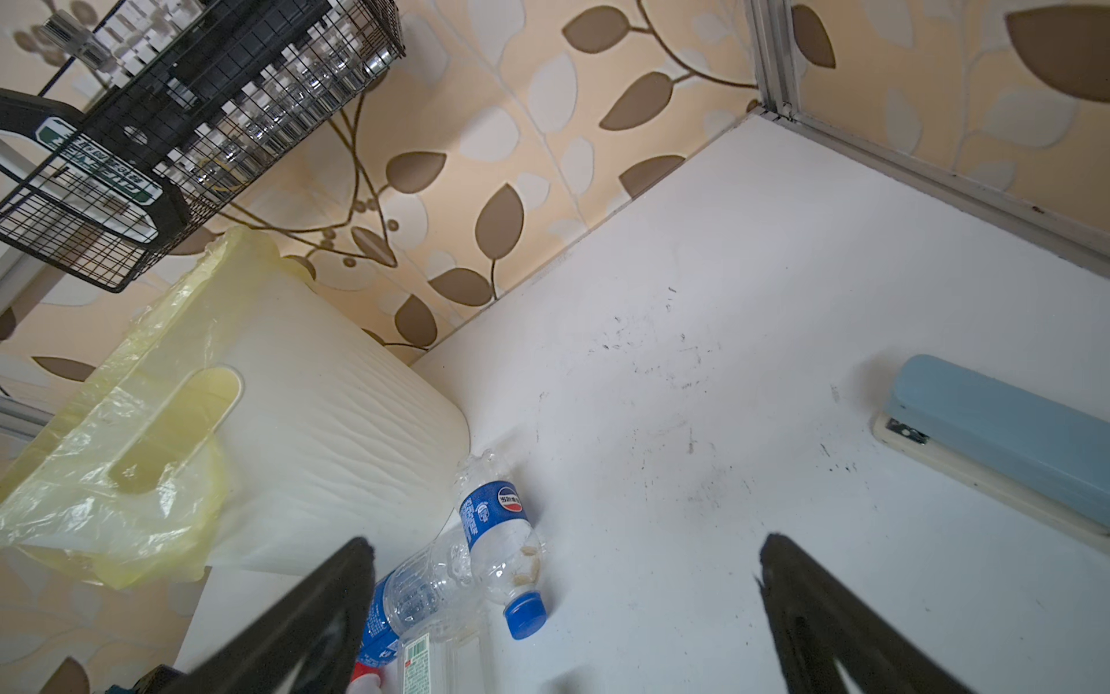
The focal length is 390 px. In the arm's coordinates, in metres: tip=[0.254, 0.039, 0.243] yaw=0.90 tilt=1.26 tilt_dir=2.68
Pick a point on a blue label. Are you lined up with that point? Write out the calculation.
Blue label: at (491, 507)
Where the gripper would land if lowered straight down: (770, 657)
Error right in the picture: about -0.192 m
Error up in the picture: about 0.104 m
Picture right, in the arm's axes = (cos(yaw), sin(yaw)) = (cos(0.90), sin(0.90)) = (0.622, 0.783)
Picture up, in the arm's axes = (-sin(yaw), cos(yaw)) = (-0.783, 0.622)
Move = error right * picture right + error up * picture up = -0.192 * (0.622, 0.783) + 0.104 * (-0.783, 0.622) = (-0.201, -0.086) m
Target = tip + move = (0.254, 0.039) + (-0.201, -0.086) = (0.053, -0.047) m
Length of the move = sqrt((-0.201)^2 + (-0.086)^2) = 0.219 m
Lined up (within 0.02 m)? 0.219 >= 0.02, so no
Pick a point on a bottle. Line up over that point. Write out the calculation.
Bottle: at (503, 541)
Where the gripper would land if lowered straight down: (770, 657)
Error right in the picture: about -0.179 m
Error up in the picture: about 0.076 m
Picture right, in the arm's axes = (cos(yaw), sin(yaw)) = (cos(0.90), sin(0.90)) = (0.622, 0.783)
Picture up, in the arm's axes = (-sin(yaw), cos(yaw)) = (-0.783, 0.622)
Move = error right * picture right + error up * picture up = -0.179 * (0.622, 0.783) + 0.076 * (-0.783, 0.622) = (-0.171, -0.093) m
Target = tip + move = (0.254, 0.039) + (-0.171, -0.093) = (0.083, -0.054) m
Length of the move = sqrt((-0.171)^2 + (-0.093)^2) = 0.195 m
Lined up before moving (within 0.02 m)? 0.195 >= 0.02, so no
